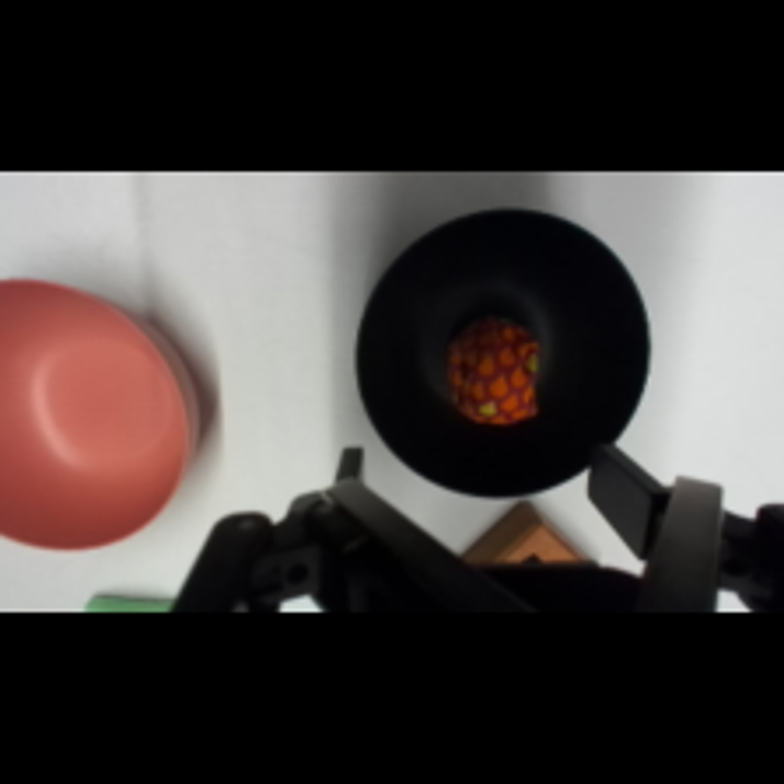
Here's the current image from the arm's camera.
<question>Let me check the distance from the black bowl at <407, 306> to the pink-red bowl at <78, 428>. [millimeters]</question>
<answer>approx 267 mm</answer>
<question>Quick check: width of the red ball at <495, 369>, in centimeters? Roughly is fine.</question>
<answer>6 cm or so.</answer>
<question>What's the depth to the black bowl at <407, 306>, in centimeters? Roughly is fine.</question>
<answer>It's 30 cm away.</answer>
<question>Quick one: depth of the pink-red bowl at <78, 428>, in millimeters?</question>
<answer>Close to 323 mm.</answer>
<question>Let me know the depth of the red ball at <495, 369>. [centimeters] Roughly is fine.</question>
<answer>The depth is 28 cm.</answer>
